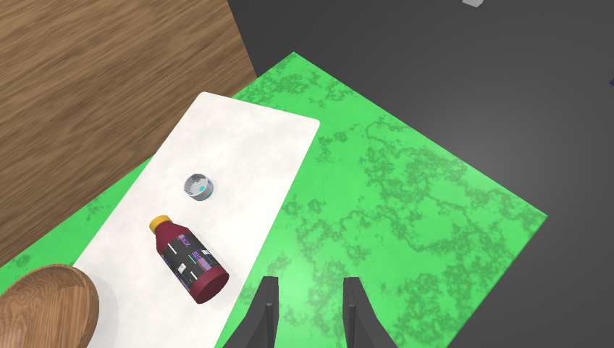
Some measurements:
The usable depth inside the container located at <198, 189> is 1.8 centimeters.
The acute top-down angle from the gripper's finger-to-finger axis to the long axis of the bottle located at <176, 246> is 41 deg.
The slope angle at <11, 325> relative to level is 53 deg.
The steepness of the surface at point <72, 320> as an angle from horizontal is 0 deg.
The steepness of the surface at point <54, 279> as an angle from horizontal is 54 deg.
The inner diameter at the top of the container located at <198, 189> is 3.9 centimeters.
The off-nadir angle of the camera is 28 deg.
